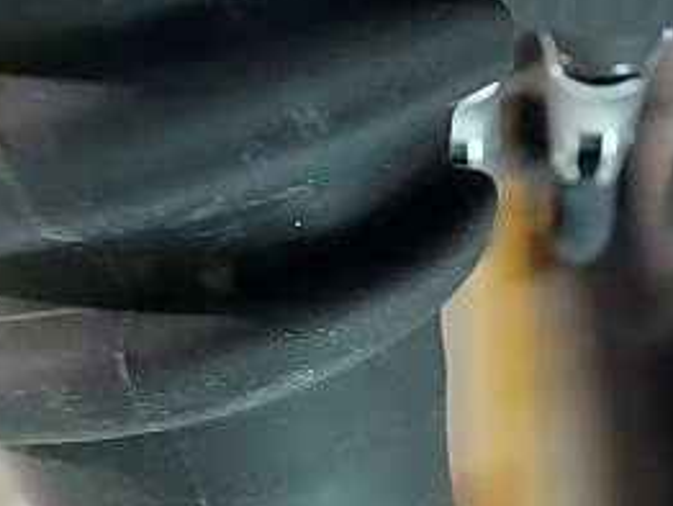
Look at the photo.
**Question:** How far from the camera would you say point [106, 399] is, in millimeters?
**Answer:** 66 mm from the camera.

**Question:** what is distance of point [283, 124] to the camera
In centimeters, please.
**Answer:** 6 cm.

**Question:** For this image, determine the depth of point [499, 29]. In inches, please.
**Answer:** About 3 in.

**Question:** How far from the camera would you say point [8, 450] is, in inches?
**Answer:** Around 3 in.

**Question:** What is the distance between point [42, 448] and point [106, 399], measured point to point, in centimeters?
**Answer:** It comes to 1 cm.

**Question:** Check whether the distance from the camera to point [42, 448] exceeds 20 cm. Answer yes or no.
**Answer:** No.

